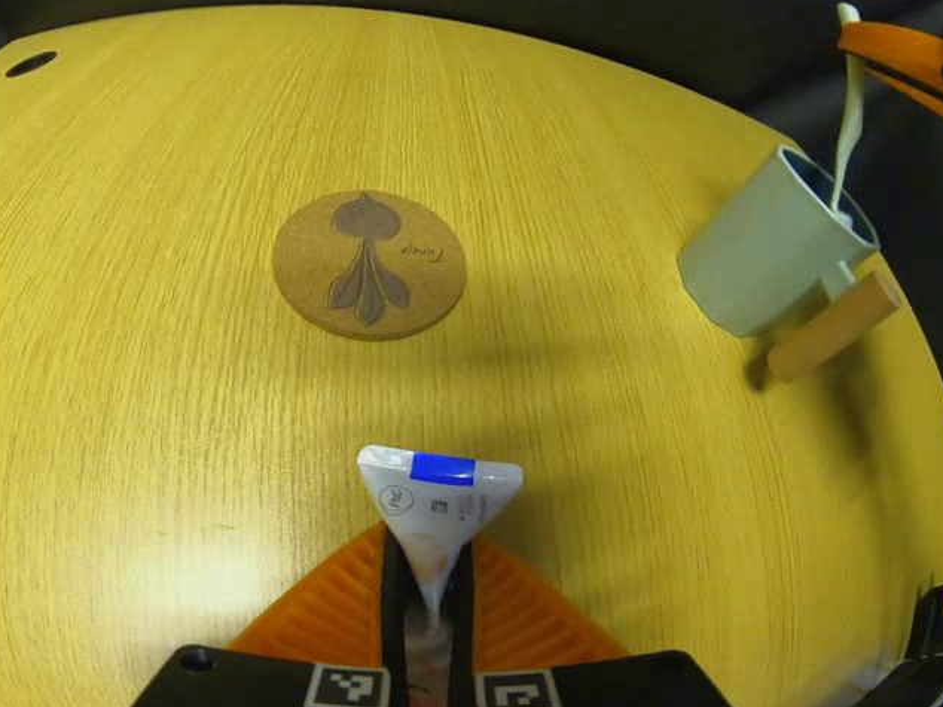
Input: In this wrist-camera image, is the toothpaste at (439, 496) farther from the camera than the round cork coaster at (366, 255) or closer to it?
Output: closer
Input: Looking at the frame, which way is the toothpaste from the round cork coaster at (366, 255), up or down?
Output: down
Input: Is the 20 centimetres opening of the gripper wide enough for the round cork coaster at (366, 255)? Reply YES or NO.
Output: YES
